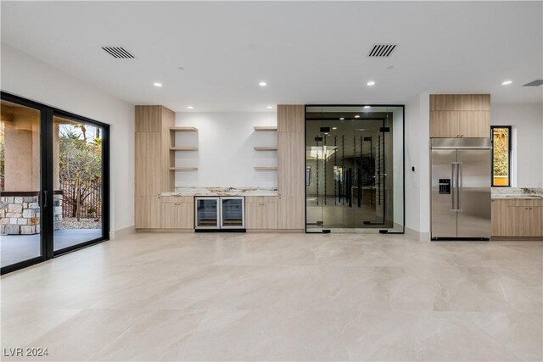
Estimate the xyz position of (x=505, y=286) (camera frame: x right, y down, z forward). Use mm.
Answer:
(2834, 1286, 3090)

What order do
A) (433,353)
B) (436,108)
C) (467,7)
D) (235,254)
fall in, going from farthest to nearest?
(436,108), (235,254), (467,7), (433,353)

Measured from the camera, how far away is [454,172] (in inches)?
214

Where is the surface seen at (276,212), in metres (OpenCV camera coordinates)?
(0.11, 0.77, 6.26)

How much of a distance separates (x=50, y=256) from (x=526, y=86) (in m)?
9.17

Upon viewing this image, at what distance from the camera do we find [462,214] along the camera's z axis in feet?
17.8

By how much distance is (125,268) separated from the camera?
12.3ft

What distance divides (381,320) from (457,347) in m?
0.57

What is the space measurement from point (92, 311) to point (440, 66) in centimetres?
569

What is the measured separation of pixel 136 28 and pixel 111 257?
3.53 m

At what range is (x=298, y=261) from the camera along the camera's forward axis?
160 inches

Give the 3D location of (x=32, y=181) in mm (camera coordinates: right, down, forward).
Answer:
(-3888, 14, 4148)

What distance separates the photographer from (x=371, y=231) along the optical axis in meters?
6.36

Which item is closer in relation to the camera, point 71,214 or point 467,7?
point 467,7

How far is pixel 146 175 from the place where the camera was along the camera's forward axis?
630cm

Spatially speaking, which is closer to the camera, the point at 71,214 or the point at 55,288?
the point at 55,288

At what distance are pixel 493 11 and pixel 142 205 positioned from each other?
7042 mm

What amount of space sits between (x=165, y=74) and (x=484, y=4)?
4.43m

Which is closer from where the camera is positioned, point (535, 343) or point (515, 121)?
point (535, 343)

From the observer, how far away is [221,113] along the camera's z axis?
6.98 meters

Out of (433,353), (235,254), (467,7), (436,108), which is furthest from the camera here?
(436,108)

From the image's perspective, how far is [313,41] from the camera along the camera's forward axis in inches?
132

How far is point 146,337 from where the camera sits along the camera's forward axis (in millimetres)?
2084
